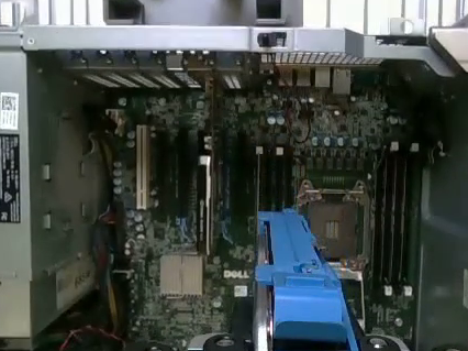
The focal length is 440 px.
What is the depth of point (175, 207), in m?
0.450
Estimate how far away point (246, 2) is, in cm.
45.4
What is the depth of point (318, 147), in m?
0.442
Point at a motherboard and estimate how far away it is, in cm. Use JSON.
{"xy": [332, 146], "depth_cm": 44.2}
